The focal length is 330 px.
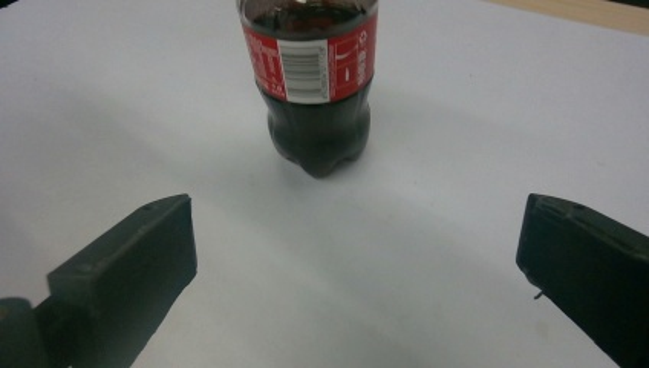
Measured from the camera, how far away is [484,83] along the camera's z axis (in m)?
0.26

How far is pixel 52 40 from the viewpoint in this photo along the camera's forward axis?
0.33 metres

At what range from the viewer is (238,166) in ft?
0.74

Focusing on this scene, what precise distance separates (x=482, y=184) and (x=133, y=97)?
274 millimetres

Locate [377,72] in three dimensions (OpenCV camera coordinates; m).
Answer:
(0.045, -0.093, 0.278)

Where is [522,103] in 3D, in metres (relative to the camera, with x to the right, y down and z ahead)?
(0.150, -0.060, 0.249)

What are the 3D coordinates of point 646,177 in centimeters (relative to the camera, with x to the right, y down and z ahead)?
(20.0, -0.4, 20.5)

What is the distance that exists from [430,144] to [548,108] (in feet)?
0.33

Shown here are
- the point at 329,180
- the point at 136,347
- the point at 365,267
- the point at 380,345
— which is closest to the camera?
the point at 136,347

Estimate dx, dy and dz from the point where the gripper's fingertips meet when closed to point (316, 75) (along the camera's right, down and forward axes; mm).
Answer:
(-12, -55, 36)

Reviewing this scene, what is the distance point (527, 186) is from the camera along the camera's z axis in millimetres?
205

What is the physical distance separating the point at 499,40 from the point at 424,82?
95 mm

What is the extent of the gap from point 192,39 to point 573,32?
0.35 meters

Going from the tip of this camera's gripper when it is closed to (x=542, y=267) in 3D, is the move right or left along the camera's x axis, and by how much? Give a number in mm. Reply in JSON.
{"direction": "right", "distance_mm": 46}

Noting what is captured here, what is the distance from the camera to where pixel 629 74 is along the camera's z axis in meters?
0.26

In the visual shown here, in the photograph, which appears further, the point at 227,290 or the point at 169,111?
the point at 169,111

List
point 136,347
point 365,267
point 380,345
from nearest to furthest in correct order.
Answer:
point 136,347 < point 380,345 < point 365,267

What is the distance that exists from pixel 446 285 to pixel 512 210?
65mm

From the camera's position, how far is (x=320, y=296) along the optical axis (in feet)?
0.56

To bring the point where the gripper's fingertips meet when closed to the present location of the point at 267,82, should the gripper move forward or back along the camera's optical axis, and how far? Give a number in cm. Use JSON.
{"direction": "forward", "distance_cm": 4.6}

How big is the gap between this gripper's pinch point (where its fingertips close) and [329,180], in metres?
0.10

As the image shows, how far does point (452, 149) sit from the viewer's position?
0.739 feet

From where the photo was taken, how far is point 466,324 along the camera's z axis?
0.525ft

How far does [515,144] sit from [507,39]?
0.13 m

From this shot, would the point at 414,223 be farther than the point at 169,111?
No

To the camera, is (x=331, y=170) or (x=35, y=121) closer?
(x=331, y=170)

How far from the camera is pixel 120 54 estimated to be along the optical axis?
12.23 inches
